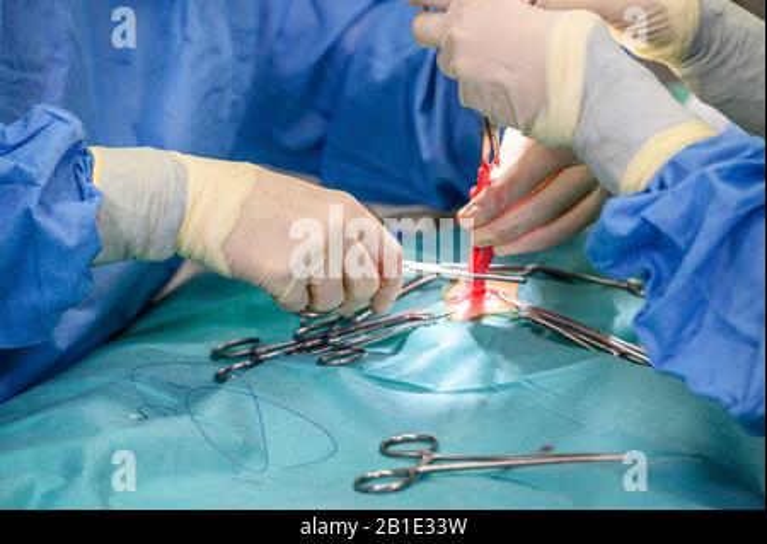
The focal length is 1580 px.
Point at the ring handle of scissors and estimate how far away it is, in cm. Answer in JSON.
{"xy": [386, 481], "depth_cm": 98.4}
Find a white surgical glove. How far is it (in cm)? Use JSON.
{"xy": [247, 227], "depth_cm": 110.5}
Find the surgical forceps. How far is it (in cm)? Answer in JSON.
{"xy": [454, 462], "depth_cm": 99.6}
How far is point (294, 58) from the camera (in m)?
1.434
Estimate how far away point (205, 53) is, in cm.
131.5
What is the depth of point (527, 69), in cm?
101.7
